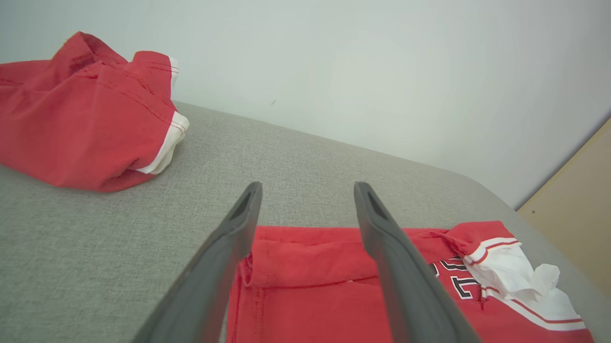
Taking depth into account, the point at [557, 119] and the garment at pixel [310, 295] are 1.115 m apart.
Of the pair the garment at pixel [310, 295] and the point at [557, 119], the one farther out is the point at [557, 119].
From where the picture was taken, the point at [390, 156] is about 0.508 m away.
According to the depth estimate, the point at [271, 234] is 0.205 m from the camera.
